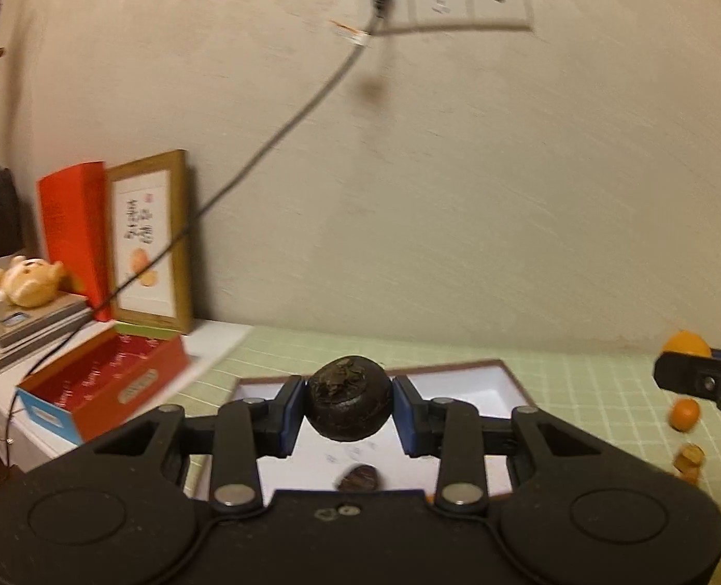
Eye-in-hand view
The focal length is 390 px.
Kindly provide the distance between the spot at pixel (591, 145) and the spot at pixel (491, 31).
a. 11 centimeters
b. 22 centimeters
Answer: b
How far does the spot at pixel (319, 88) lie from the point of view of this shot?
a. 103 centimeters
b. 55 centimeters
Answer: b
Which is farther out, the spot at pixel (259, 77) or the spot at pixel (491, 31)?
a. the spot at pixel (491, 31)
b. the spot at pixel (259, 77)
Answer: b
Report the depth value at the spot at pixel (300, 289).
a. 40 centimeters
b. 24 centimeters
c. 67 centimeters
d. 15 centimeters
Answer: c
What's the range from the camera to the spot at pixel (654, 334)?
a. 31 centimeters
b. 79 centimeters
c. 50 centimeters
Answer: c
